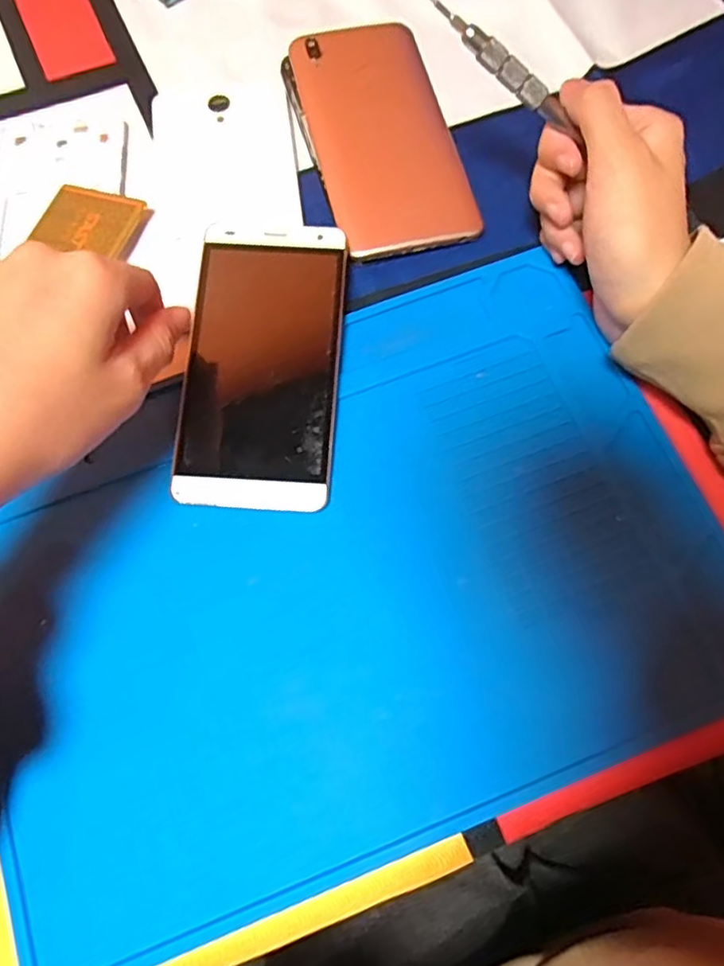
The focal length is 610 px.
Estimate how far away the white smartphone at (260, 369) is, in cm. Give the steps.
Edges: (275, 232), (251, 510)
Real size across the view: about 13.1 cm
Apparent size = sqrt((275 - 251)^2 + (510 - 232)^2) = 279 px
Distance from the camera = focal length * real size / apparent size = 610 * 13.1 / 279 = 28.6 cm
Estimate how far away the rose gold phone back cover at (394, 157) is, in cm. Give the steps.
Edges: (334, 29), (421, 249)
Real size across the view: about 12.8 cm
Apparent size = sqrt((421 - 334)^2 + (249 - 29)^2) = 237 px
Distance from the camera = focal length * real size / apparent size = 610 * 12.8 / 237 = 32.9 cm
